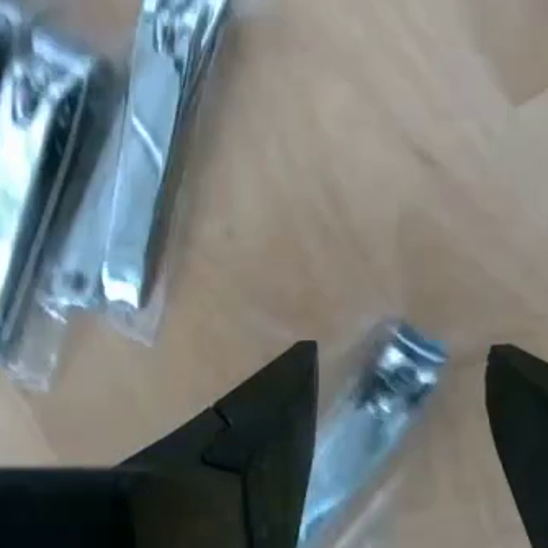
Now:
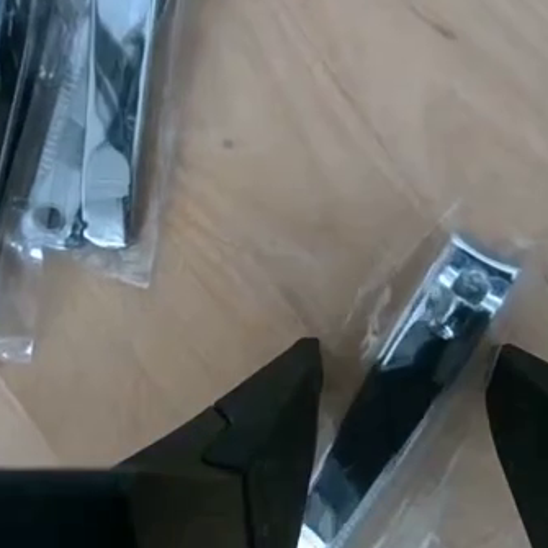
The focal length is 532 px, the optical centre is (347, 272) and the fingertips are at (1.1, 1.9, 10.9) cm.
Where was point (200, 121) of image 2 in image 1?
[208, 210]
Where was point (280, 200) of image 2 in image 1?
[267, 284]
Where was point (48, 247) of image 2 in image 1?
[73, 305]
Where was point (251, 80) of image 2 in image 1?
[254, 181]
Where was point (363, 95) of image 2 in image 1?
[349, 205]
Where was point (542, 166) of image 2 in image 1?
[493, 282]
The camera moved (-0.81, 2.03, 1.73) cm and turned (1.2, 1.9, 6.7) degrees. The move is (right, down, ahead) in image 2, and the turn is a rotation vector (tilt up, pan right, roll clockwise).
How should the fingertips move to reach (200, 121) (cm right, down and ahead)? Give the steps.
In image 1: (208, 210)
Lens distortion: small
With the camera's turn undone = (208, 210) rotated by (-1.2, -1.9, -6.7) degrees = (184, 238)
Disparity in y = 238 - 121 = 117 px
Pixels from centre = 238 - 272 = -34 px
Depth = (focal length * move down - pixels from centre * move ahead) / disparity = (532 * 2.03 - (-34) * 1.73) / 117 = (1079.96 - (-58.82)) / 117 = 1138.78 / 117 = 9.7 cm
Right of the camera = (x - centre x) * depth / focal length = (200 - 347) * 9.7 / 532 = -2.7 cm
Down from the camera = (y - centre y) * depth / focal length = (121 - 272) * 9.7 / 532 = -2.8 cm
From the fingertips = (right, down, depth) - fingertips = (-2.7, -2.8, 9.7) - (1.1, 1.9, 10.9) = (-3.8, -4.7, -1.2) cm
Between the fingers? no
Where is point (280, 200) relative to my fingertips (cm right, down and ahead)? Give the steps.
In image 1: (267, 284)
Lens distortion: small
With the camera's turn undone = (267, 284) rotated by (-1.2, -1.9, -6.7) degrees = (251, 306)
Disparity in y = 306 - 200 = 106 px
Pixels from centre = 306 - 272 = 34 px
Depth = (focal length * move down - pixels from centre * move ahead) / disparity = (532 * 2.03 - 34 * 1.73) / 106 = (1079.96 - 58.82) / 106 = 1021.14 / 106 = 9.6 cm
Right of the camera = (x - centre x) * depth / focal length = (280 - 347) * 9.6 / 532 = -1.2 cm
Down from the camera = (y - centre y) * depth / focal length = (200 - 272) * 9.6 / 532 = -1.3 cm
From the fingertips = (right, down, depth) - fingertips = (-1.2, -1.3, 9.6) - (1.1, 1.9, 10.9) = (-2.3, -3.2, -1.3) cm
Between the fingers? no
